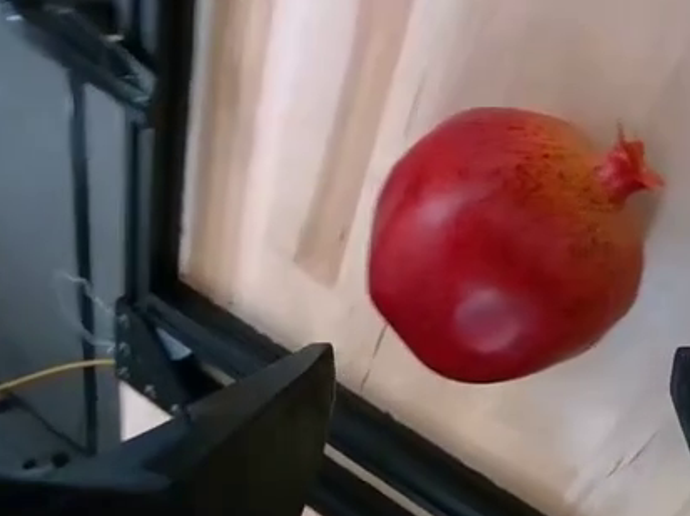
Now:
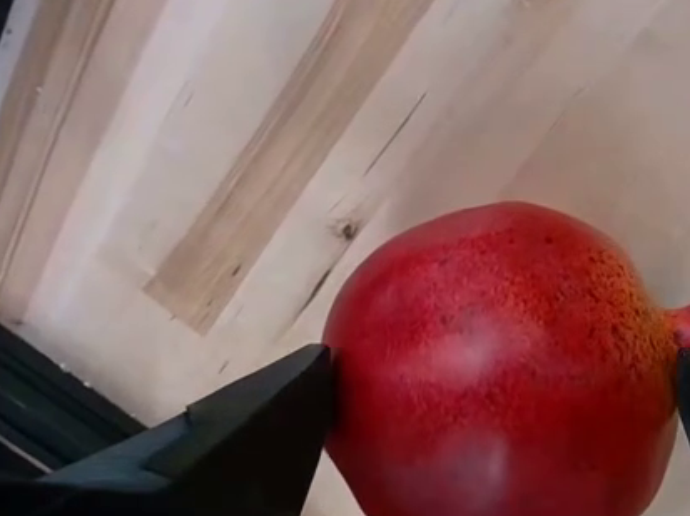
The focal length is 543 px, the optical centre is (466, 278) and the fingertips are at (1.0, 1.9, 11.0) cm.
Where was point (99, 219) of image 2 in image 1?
[260, 218]
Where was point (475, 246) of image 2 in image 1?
[431, 144]
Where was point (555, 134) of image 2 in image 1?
[522, 63]
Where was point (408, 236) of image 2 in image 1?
[405, 158]
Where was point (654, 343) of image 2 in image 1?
[565, 175]
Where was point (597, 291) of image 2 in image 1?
[508, 147]
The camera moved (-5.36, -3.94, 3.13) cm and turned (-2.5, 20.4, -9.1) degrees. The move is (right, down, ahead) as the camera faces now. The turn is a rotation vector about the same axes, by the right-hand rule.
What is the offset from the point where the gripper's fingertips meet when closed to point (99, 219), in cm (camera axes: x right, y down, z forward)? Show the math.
Match in image 1: (260, 218)
Lens distortion: small
Without the rotation = (260, 218) rotated by (2.5, -20.4, 9.1) degrees = (8, 119)
Parallax in y = 119 - 219 = -100 px
Pixels from centre = 119 - 278 = -159 px
Depth = (focal length * move down - pixels from centre * move ahead) / parallax = (543 * (-3.94) - (-159) * 3.13) / (-100) = (-2139.42 - (-497.67)) / (-100) = -1641.75 / (-100) = 16.4 cm
Right of the camera = (x - centre x) * depth / focal length = (99 - 466) * 16.4 / 543 = -11.1 cm
Down from the camera = (y - centre y) * depth / focal length = (219 - 278) * 16.4 / 543 = -1.8 cm
From the fingertips = (right, down, depth) - fingertips = (-11.1, -1.8, 16.4) - (1.0, 1.9, 11.0) = (-12.1, -3.7, 5.4) cm
If I closed now, would that point be between the fingertips? no
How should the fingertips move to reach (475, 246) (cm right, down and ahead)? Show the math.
Match in image 1: (431, 144)
Lens distortion: small
Without the rotation = (431, 144) rotated by (2.5, -20.4, 9.1) degrees = (249, 85)
Parallax in x = 249 - 475 = -226 px
Pixels from centre = 249 - 466 = -217 px
Depth = (focal length * move right - pixels from centre * move ahead) / parallax = (543 * (-5.36) - (-217) * 3.13) / (-226) = (-2910.48 - (-679.21)) / (-226) = -2231.27 / (-226) = 9.9 cm
Right of the camera = (x - centre x) * depth / focal length = (475 - 466) * 9.9 / 543 = 0.2 cm
Down from the camera = (y - centre y) * depth / focal length = (246 - 278) * 9.9 / 543 = -0.6 cm
From the fingertips = (right, down, depth) - fingertips = (0.2, -0.6, 9.9) - (1.0, 1.9, 11.0) = (-0.8, -2.5, -1.1) cm
If I closed now, would that point be between the fingertips? no
